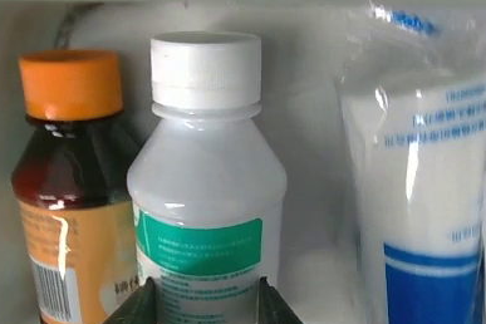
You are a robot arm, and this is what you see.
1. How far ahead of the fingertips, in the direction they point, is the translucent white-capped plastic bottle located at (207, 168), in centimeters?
about 1.1 cm
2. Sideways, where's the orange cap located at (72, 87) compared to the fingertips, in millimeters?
37 mm left
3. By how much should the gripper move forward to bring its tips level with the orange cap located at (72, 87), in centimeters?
about 3.9 cm
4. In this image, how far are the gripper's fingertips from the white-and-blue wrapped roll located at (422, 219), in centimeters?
about 6.5 cm
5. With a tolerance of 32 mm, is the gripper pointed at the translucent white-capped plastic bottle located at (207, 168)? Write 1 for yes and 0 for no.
0
